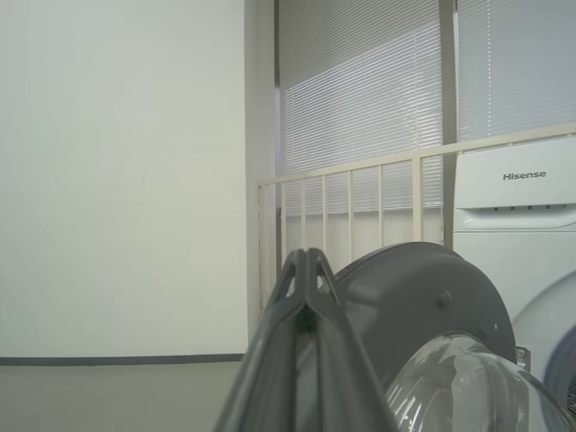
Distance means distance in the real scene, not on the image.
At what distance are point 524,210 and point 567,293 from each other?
5.30 inches

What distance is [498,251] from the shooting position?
44.2 centimetres

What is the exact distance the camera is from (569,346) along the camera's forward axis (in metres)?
0.383

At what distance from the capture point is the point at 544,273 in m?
0.397

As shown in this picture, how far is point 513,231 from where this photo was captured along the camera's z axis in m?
0.428

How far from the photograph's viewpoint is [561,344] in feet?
1.280

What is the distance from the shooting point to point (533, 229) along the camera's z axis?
41.0 cm

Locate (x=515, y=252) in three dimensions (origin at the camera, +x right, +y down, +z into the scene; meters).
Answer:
(0.356, 0.057, 0.425)

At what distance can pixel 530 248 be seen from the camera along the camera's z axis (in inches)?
16.19

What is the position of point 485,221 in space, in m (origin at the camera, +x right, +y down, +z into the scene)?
(0.328, 0.008, 0.460)

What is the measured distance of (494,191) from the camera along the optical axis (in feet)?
1.494

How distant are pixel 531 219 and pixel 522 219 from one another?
1.1 centimetres
